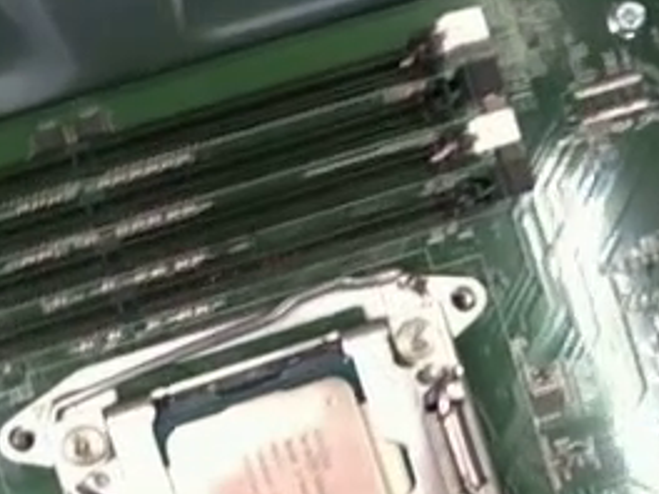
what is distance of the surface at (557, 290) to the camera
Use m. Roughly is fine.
~0.21 m
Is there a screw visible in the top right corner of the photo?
Yes, there is.
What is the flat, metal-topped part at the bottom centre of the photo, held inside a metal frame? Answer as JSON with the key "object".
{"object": "CPU"}
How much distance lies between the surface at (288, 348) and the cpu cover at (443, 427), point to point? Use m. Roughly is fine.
~0.04 m
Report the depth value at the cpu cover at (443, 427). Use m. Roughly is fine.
~0.20 m
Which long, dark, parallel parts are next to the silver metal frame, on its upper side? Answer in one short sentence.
The memory slots are next to the silver metal frame.
